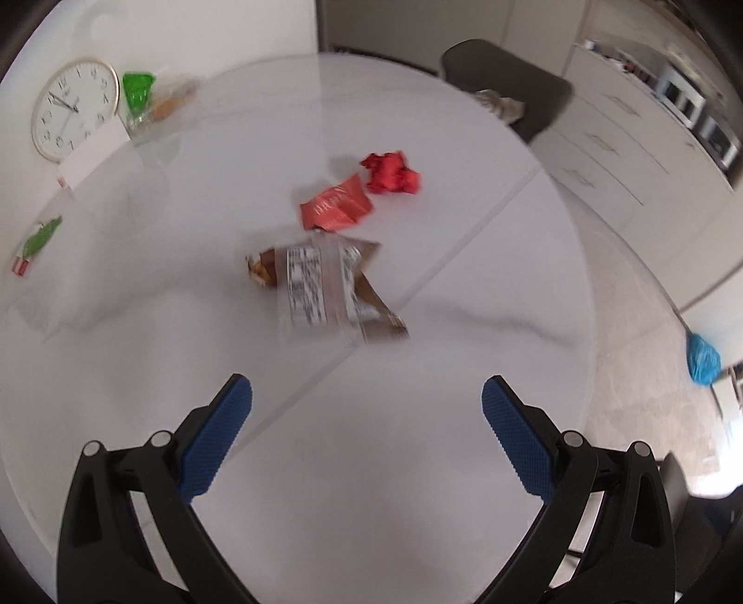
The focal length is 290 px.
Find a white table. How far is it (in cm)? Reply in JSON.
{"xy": [372, 465], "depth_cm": 19.4}
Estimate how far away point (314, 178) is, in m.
0.317
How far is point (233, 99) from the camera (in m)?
0.436
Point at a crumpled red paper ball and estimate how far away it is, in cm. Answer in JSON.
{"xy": [391, 173], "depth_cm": 26.9}
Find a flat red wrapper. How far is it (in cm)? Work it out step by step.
Pixel: (335, 208)
Edge pixels: (303, 227), (366, 193)
Apparent span = √((366 − 303)² + (227 − 193)²) = 72 px
True span ≈ 7.2 cm
Distance from the camera = focal length × true span ÷ apparent span = 290 × 7.2 ÷ 72 = 29.0 cm
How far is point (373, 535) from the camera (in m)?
0.168
